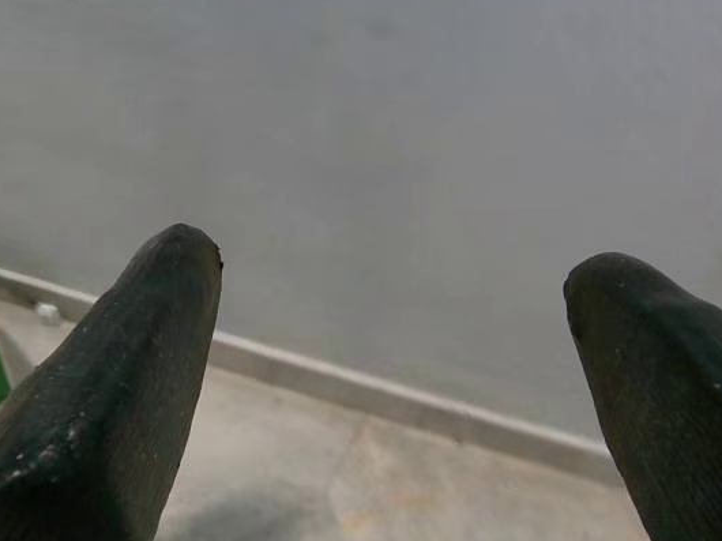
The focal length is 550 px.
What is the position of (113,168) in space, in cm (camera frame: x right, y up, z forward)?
(-37.5, 15.5, 81.7)

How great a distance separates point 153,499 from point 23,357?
107.4 cm

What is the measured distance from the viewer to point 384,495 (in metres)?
0.904

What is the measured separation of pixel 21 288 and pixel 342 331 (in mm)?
623

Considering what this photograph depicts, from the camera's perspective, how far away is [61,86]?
0.772 meters

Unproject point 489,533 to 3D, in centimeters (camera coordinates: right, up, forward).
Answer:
(19.8, -40.6, 88.4)

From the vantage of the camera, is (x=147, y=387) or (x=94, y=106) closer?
(x=147, y=387)

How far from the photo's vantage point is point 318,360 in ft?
3.168

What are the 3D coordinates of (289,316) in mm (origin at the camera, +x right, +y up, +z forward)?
(-119, -75, 918)

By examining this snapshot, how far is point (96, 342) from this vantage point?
2.52 inches

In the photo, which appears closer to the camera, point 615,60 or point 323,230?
point 615,60

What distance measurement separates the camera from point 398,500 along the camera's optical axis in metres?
0.900

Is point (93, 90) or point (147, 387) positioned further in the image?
point (93, 90)

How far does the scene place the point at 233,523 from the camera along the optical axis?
0.846m

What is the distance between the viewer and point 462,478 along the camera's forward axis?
3.077 feet

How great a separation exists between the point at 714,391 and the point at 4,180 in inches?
40.62

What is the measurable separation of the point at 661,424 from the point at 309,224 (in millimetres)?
739

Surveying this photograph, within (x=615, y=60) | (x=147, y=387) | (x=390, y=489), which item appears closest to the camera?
(x=147, y=387)

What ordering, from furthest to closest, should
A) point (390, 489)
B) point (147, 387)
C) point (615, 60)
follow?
1. point (390, 489)
2. point (615, 60)
3. point (147, 387)

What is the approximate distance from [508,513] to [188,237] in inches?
37.10

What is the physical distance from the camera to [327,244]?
31.96 inches

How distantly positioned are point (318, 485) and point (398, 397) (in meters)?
0.193

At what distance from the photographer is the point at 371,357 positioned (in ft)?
3.060
